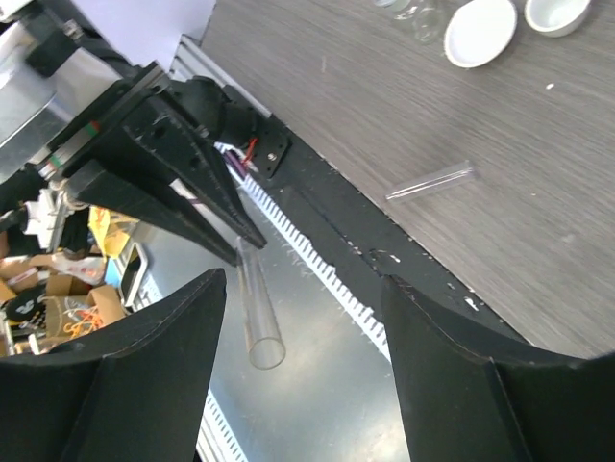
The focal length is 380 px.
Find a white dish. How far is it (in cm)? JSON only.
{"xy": [481, 28], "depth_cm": 35.5}
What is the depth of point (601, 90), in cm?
30.8
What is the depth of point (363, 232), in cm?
46.4
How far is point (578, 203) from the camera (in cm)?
31.8
